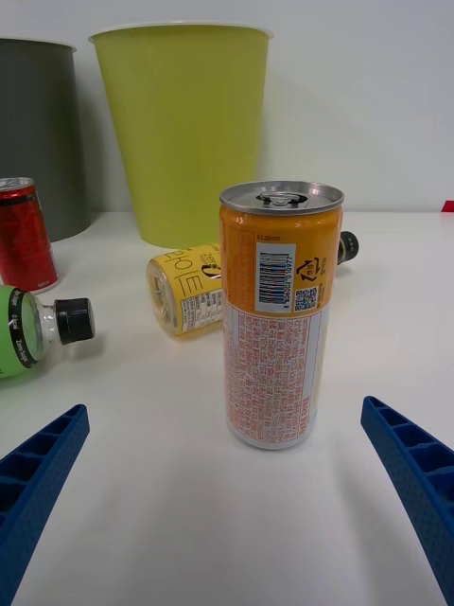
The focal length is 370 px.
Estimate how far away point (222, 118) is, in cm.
39.3
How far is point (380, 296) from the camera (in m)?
0.353
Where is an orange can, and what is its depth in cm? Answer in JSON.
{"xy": [276, 312], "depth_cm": 15.6}
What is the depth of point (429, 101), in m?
0.513
